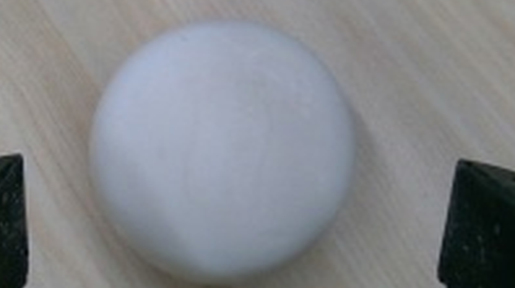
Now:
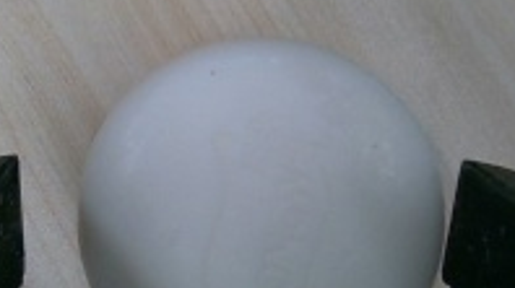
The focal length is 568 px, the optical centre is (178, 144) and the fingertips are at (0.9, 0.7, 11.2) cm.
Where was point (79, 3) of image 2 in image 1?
[76, 10]
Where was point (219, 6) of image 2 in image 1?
[184, 13]
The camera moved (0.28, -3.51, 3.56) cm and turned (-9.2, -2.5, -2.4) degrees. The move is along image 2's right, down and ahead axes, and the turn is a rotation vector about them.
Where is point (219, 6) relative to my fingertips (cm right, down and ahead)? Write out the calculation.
Same point in image 1: (184, 13)
Lens distortion: small
With the camera's turn undone = (184, 13) rotated by (9.2, 2.5, 2.4) degrees = (218, -87)
Disparity in y = -87 - 6 = -93 px
Pixels from centre = -87 - 144 = -231 px
Depth = (focal length · move down - pixels from centre · move ahead) / disparity = (568 · (-3.51) - (-231) · 3.56) / (-93) = (-1993.68 - (-822.36)) / (-93) = -1171.32 / (-93) = 12.6 cm
Right of the camera = (x - centre x) · depth / focal length = (219 - 178) · 12.6 / 568 = 0.9 cm
Down from the camera = (y - centre y) · depth / focal length = (6 - 144) · 12.6 / 568 = -3.1 cm
Offset = (right, down, depth) - fingertips = (0.9, -3.1, 12.6) - (0.9, 0.7, 11.2) = (0.0, -3.8, 1.4) cm
Would closing now pinch that exact spot? no
